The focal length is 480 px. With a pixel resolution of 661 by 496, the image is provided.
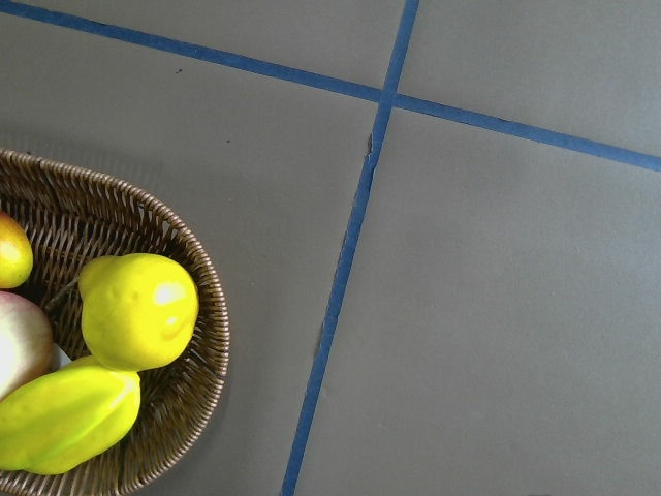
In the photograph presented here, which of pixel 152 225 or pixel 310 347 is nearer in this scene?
pixel 152 225

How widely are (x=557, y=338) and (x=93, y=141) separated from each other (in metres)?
0.384

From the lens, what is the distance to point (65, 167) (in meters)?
0.319

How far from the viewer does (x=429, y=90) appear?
0.358 meters

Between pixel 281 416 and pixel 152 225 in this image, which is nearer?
pixel 152 225

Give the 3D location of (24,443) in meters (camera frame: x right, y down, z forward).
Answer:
(-0.188, 0.121, 0.290)

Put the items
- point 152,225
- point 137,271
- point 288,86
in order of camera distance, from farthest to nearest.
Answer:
1. point 288,86
2. point 152,225
3. point 137,271

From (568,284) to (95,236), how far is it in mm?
357

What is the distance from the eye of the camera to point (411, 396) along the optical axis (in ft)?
1.202

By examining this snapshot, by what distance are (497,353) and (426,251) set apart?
0.095 metres

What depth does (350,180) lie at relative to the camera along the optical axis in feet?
1.187

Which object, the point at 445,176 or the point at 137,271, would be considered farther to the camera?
the point at 445,176

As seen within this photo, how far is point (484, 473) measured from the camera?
1.202 feet

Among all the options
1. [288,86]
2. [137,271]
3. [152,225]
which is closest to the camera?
[137,271]

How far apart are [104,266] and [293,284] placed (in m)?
0.132

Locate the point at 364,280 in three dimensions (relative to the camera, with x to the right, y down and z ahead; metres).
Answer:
(0.025, 0.026, 0.364)

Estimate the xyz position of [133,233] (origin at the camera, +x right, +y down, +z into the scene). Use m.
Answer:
(-0.147, -0.010, 0.354)

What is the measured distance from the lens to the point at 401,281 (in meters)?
0.363

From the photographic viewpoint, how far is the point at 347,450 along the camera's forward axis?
1.211 feet

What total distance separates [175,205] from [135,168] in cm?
4.1

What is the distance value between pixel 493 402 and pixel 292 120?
0.263m

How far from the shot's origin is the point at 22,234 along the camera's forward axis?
338 millimetres

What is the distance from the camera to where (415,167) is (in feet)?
1.180
